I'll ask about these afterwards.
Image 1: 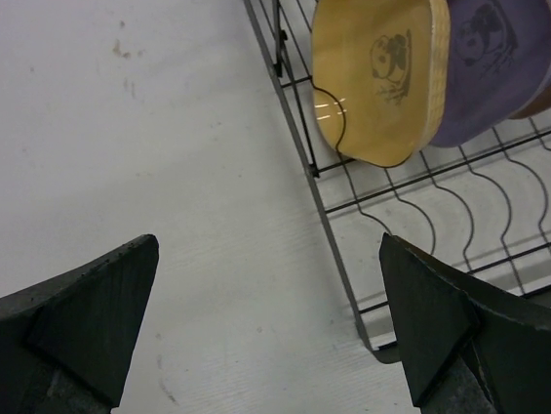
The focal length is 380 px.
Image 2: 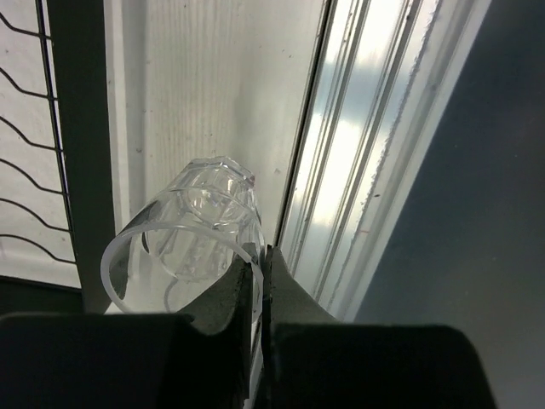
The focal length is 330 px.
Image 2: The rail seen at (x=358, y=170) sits 25.1 centimetres from the camera.
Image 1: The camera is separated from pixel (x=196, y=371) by 34.5 centimetres.
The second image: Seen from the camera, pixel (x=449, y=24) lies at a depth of 19.7 centimetres.
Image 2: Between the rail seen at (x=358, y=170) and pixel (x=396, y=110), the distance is 5.0 centimetres.
